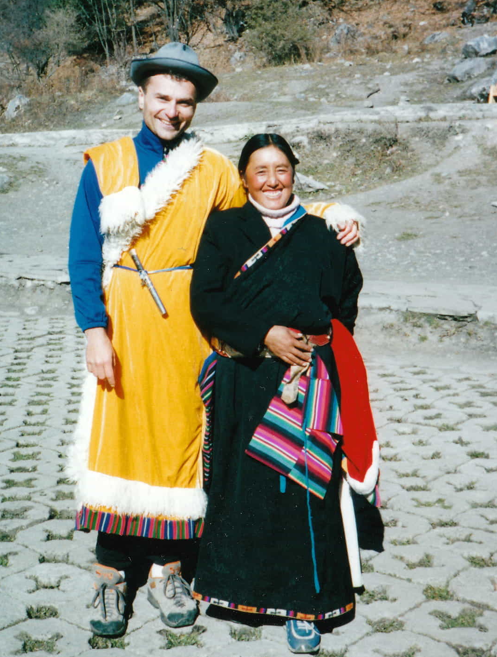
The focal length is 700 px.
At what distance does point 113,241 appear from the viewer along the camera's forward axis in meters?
2.48

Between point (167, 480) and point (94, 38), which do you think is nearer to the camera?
point (167, 480)

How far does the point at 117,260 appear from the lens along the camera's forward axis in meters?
2.50

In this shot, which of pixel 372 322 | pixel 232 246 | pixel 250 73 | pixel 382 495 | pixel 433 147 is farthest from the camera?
pixel 250 73

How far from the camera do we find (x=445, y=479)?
12.4ft

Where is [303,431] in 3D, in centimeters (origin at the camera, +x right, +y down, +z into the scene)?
(19, 36, 241)

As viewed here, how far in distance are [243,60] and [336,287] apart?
23.7 m

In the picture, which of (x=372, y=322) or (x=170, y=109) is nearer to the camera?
(x=170, y=109)

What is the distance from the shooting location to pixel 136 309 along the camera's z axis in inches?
97.0

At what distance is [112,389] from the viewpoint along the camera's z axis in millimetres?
2494

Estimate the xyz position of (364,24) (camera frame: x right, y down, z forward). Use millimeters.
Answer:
(4198, -10956, 25218)

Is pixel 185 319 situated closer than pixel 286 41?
Yes

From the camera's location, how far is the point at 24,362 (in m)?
6.19

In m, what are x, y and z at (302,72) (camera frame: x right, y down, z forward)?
(1.45, -6.88, 18.75)

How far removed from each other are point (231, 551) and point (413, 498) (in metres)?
1.47

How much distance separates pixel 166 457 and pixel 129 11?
101 ft

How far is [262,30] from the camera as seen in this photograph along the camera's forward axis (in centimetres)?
2284

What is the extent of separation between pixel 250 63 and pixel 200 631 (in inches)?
920

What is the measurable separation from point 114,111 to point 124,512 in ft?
54.5

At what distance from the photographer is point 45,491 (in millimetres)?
3733

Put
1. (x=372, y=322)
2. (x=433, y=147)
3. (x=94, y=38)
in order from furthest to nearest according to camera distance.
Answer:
(x=94, y=38) → (x=433, y=147) → (x=372, y=322)

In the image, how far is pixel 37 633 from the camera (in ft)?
8.17

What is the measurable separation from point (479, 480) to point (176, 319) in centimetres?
214
